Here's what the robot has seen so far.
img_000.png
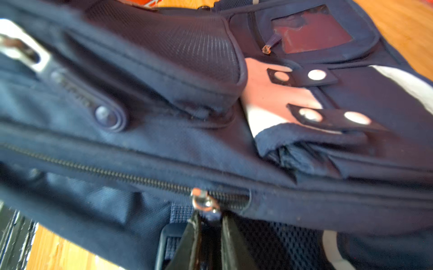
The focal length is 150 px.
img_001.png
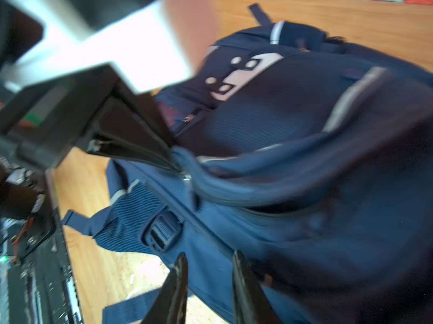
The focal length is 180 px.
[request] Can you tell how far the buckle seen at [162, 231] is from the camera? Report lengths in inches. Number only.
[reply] 7.8
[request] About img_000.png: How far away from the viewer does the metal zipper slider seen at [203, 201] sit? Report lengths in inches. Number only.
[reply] 2.9
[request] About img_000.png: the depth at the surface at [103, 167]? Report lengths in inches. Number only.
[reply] 2.8
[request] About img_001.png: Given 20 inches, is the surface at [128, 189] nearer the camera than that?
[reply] Yes
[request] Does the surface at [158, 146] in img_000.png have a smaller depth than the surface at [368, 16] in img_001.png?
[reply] Yes
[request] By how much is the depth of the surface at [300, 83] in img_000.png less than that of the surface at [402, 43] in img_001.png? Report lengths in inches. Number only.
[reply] 5.8
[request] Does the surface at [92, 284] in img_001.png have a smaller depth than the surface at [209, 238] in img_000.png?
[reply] No
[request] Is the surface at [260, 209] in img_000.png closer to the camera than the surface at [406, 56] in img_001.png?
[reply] Yes
